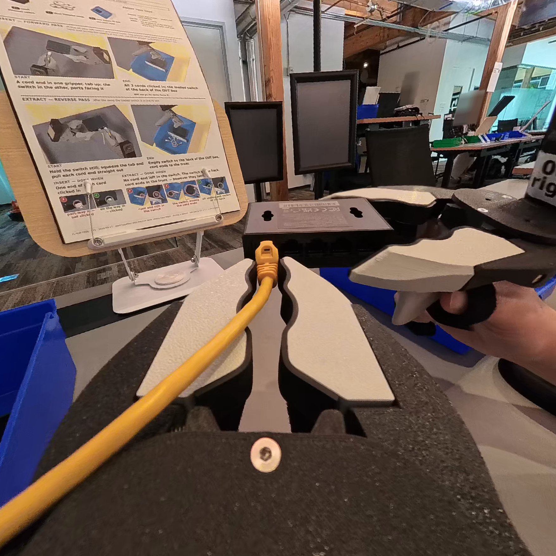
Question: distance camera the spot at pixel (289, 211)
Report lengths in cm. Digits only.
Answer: 16.2

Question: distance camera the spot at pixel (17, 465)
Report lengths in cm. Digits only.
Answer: 15.2

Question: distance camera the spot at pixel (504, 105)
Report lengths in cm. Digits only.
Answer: 353.8

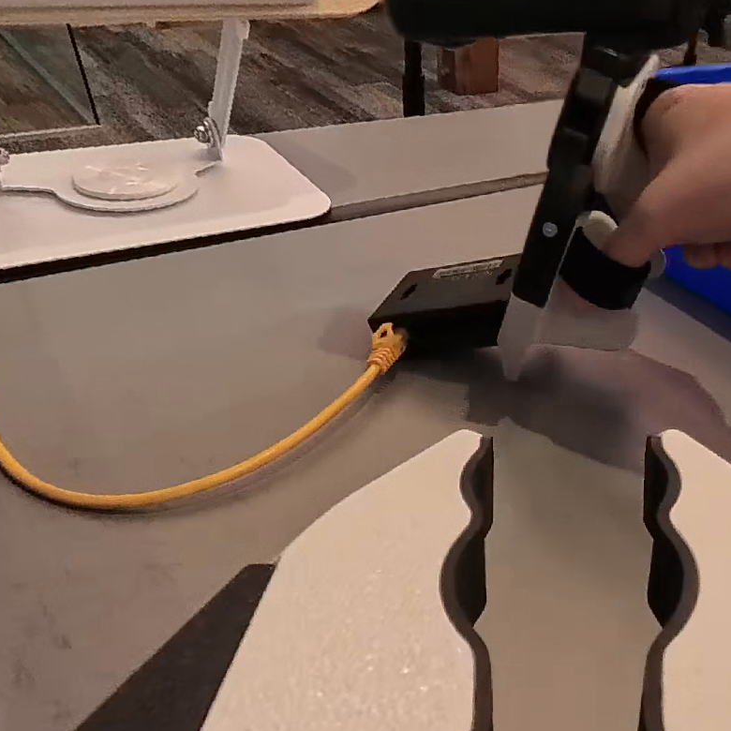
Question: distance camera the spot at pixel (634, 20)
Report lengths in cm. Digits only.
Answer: 27.8

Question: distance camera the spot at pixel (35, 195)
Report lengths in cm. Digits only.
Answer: 58.0

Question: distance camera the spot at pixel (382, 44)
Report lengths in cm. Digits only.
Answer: 391.2

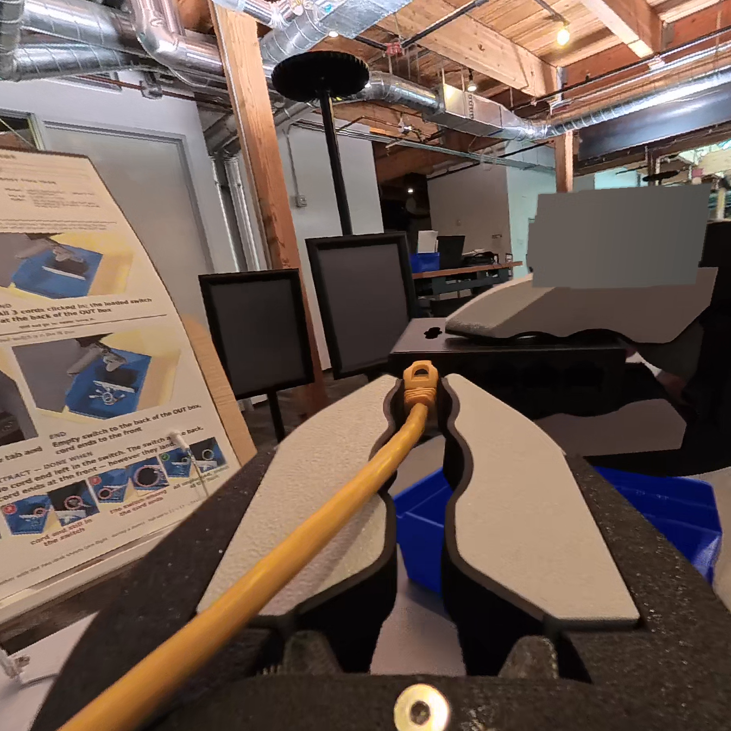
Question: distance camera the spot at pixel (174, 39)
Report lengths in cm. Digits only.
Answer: 296.6

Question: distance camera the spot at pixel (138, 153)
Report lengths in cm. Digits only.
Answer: 403.0

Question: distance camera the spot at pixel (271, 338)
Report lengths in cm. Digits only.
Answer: 120.7

